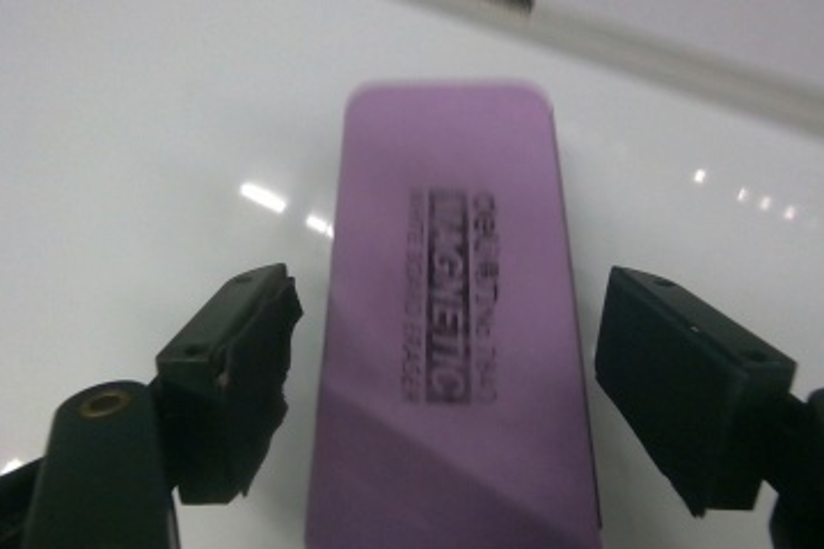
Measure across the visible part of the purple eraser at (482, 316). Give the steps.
True size ≈ 4.2 cm
Opposite edges: (328, 316), (573, 316)
Apparent size = 573 - 328 = 245 px
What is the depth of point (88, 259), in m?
0.141
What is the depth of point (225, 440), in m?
0.068
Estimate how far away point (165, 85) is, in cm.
16.6
